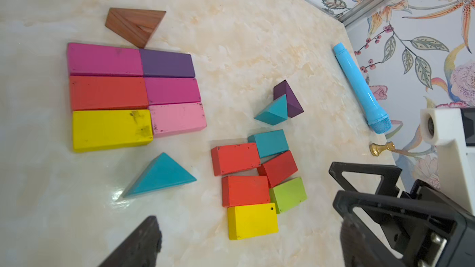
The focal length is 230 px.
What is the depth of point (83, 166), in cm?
18.8
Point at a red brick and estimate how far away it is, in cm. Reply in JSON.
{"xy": [245, 190], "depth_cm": 26.2}
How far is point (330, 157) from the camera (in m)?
0.419
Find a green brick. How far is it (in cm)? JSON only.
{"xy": [287, 193], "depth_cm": 30.0}
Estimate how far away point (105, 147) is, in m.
0.194
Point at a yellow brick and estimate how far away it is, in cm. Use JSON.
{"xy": [107, 128], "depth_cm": 19.6}
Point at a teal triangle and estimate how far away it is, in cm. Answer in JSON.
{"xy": [163, 175], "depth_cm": 19.7}
